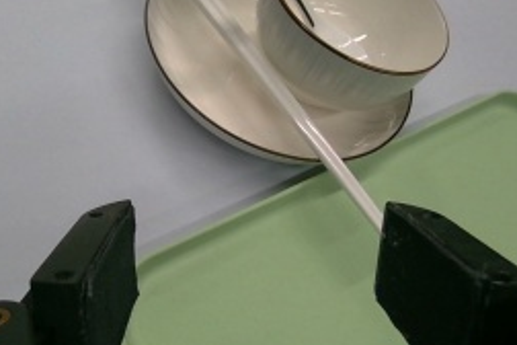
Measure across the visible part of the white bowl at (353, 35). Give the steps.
True span: about 10.9 cm
Edges: (261, 45), (448, 45)
Span in pixels = 448 - 261 = 187 px
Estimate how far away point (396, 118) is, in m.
0.28
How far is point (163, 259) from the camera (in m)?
0.23
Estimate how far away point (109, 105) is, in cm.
26.9
